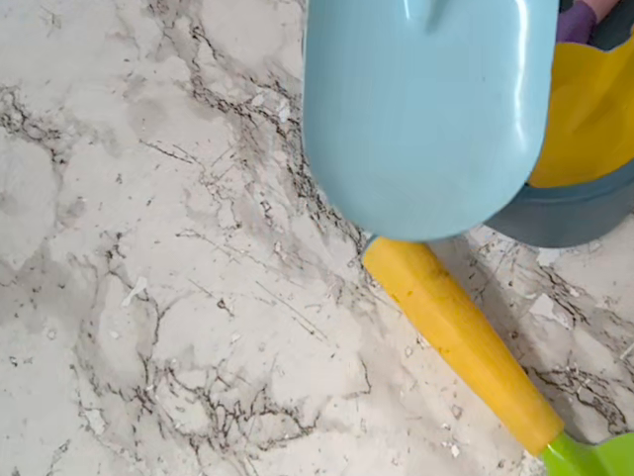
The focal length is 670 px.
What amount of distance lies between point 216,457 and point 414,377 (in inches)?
3.51

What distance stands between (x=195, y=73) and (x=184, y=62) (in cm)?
1.2

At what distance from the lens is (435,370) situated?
27.5cm

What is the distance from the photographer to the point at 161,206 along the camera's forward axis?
363mm

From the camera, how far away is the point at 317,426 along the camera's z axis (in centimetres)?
28.4

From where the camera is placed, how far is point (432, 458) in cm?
26.1

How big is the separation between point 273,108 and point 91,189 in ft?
0.345

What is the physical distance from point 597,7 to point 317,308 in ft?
0.632

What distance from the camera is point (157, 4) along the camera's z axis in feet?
1.424

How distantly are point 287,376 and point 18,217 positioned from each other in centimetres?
18.5

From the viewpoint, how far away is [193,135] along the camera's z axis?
37.7 cm

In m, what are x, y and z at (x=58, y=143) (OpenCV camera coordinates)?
(-0.139, -0.050, 0.407)

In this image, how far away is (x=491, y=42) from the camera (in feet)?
0.574

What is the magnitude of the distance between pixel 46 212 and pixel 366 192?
254 millimetres

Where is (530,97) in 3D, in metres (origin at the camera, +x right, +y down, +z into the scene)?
(0.059, -0.036, 0.174)

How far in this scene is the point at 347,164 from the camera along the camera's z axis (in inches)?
7.28

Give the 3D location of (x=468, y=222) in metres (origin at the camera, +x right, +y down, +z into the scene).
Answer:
(0.043, -0.004, 0.179)

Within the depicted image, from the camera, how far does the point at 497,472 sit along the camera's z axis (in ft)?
0.821
